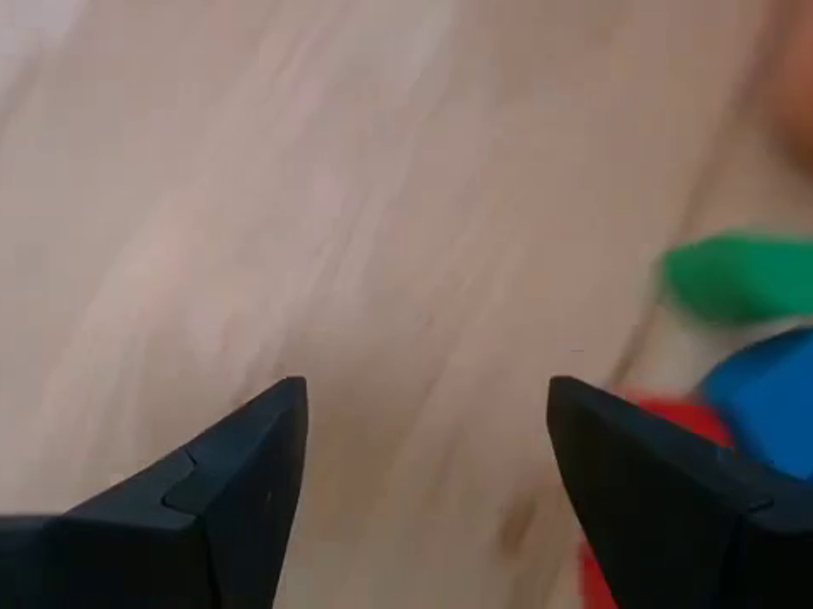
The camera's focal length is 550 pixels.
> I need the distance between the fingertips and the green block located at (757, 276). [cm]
~10.6 centimeters.
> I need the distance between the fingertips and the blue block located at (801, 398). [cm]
~11.5 centimeters.
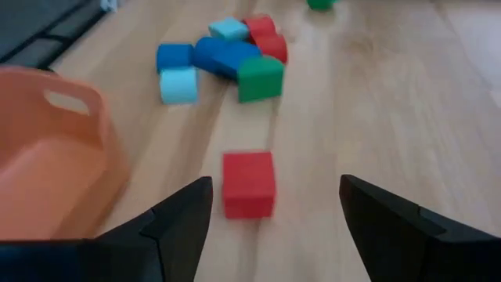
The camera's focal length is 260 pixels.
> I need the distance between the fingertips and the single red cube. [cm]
~3.1 centimeters.
